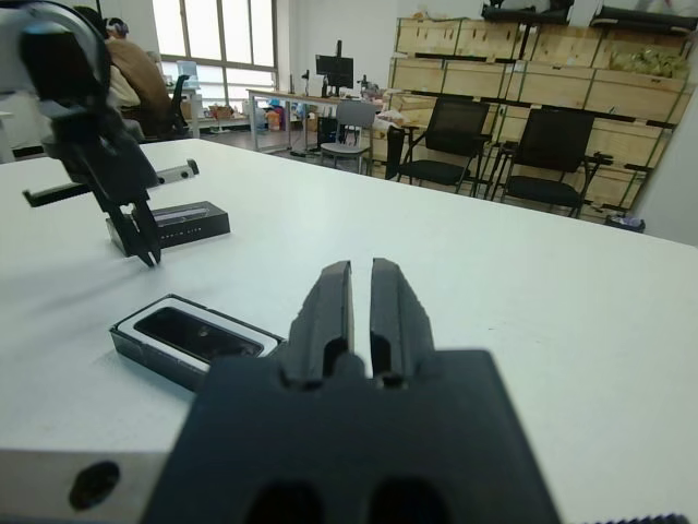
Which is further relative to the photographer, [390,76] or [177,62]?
[177,62]

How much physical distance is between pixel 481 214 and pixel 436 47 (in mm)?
2942

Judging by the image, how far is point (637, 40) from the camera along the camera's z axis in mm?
2097

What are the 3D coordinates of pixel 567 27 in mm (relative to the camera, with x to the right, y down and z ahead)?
(1495, -1813, 2272)

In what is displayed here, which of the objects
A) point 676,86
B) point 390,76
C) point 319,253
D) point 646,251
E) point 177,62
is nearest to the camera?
point 319,253

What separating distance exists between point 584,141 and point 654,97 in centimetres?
50.3

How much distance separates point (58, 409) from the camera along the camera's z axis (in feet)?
0.588

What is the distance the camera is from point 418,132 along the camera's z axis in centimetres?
265.5

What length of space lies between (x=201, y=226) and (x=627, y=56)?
3056 mm

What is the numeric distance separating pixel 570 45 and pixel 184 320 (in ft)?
10.331

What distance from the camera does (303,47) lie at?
13.345ft

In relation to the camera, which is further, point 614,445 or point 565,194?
point 565,194

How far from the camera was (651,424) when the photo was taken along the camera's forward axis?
0.213 m

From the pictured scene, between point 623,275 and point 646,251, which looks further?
point 646,251

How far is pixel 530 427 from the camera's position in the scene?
0.667ft

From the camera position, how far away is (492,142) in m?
2.523

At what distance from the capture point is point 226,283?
0.309m

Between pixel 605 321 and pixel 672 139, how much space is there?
2695mm

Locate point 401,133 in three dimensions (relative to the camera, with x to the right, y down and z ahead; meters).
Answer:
(0.309, -1.075, 2.381)

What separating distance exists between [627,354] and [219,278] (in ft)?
1.226

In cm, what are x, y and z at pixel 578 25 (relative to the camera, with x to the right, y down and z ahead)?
(155.4, -180.6, 223.6)

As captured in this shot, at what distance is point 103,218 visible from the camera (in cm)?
40.6

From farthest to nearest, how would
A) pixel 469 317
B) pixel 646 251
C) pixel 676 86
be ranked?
pixel 676 86 → pixel 646 251 → pixel 469 317
